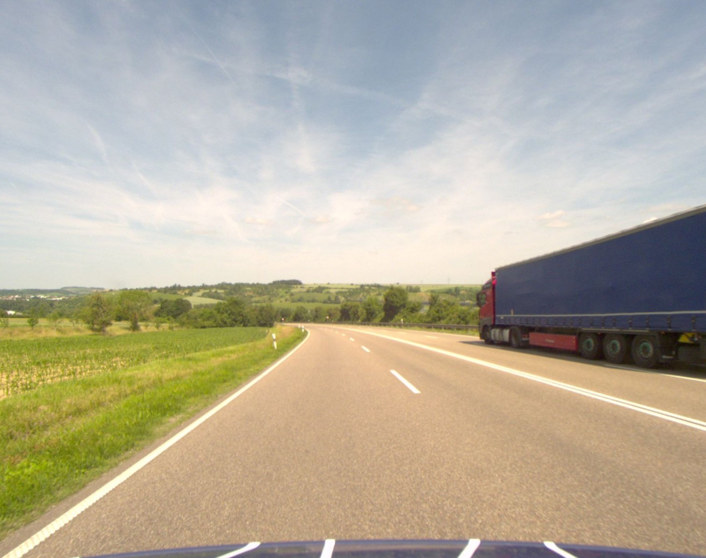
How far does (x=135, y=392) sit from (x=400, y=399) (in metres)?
6.28

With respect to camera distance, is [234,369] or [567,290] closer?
[234,369]

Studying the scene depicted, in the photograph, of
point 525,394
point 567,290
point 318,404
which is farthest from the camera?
point 567,290

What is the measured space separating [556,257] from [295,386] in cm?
1167

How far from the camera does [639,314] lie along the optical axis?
485 inches

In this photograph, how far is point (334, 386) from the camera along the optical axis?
414 inches

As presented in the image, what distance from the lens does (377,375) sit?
1248 cm

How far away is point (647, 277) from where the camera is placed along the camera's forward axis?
478 inches

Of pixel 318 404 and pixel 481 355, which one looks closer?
pixel 318 404

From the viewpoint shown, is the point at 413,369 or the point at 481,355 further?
the point at 481,355

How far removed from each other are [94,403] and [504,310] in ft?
61.0

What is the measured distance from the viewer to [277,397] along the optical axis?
30.0 feet

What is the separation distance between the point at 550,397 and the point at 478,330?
32.6 metres

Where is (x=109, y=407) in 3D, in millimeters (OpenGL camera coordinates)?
(-5222, -2742, -8577)

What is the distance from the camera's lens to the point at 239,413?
7.62m

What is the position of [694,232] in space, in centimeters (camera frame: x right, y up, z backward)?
(802, 104, -1074)

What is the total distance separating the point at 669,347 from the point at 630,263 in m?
2.68

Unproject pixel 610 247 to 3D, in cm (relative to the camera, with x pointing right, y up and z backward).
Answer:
(787, 90, -1381)

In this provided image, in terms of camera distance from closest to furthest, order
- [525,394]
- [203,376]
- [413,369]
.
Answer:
[525,394], [203,376], [413,369]

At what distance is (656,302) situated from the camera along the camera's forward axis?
38.5ft

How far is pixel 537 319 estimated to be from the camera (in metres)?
18.2

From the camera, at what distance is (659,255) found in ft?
38.7

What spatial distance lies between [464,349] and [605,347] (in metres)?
8.11
